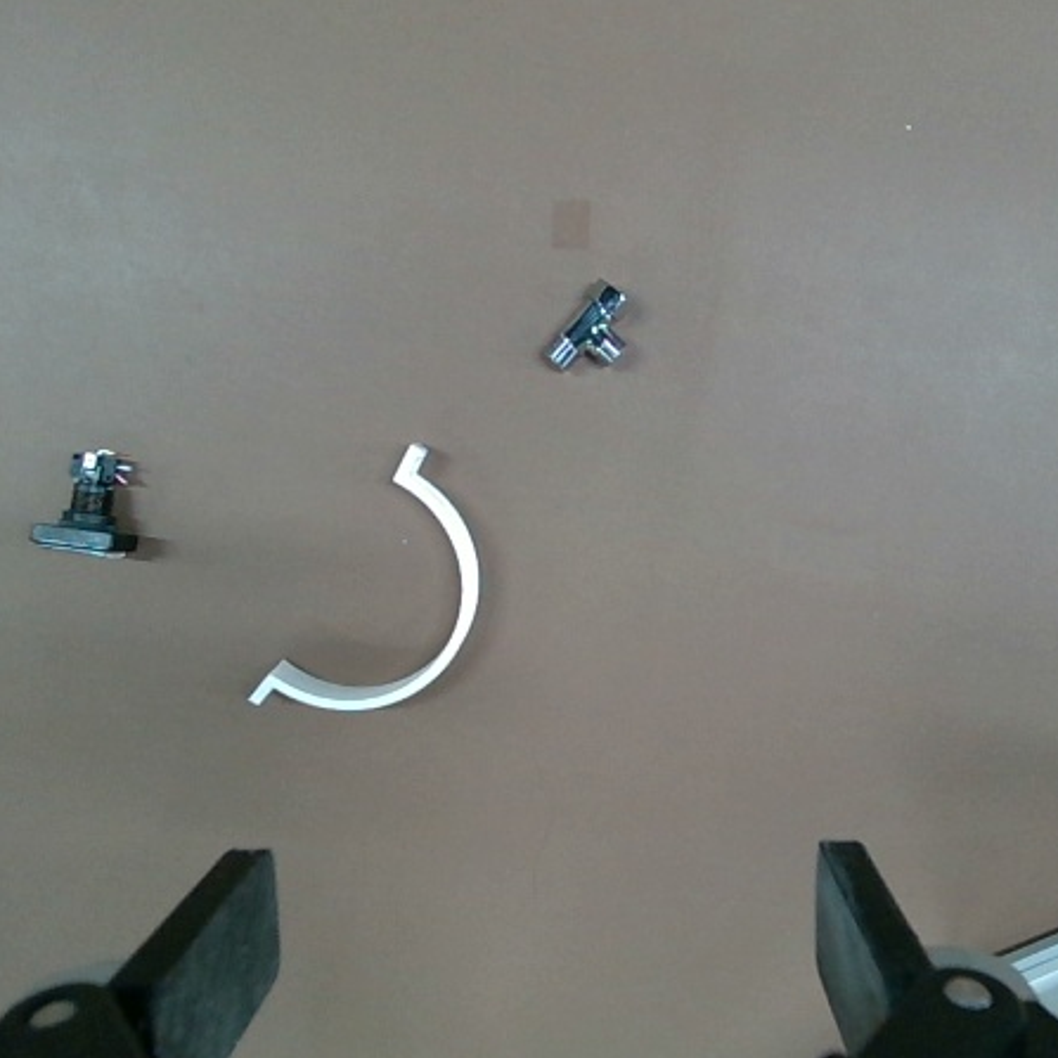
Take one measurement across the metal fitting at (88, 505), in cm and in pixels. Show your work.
Physical size ≈ 6.3 cm
Edge pixels: (82, 551), (97, 451)
Size in pixels = √((97 − 82)² + (551 − 451)²) = 101 px
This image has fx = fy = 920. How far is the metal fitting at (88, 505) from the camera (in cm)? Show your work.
Distance = focal length × physical size / size in pixels = 920 × 6.3 / 101 = 57.4 cm
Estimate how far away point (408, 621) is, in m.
0.597
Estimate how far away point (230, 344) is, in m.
0.573
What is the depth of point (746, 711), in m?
0.608
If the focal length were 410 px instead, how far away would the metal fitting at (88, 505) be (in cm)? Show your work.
Distance = focal length × physical size / size in pixels = 410 × 6.3 / 101 = 25.6 cm
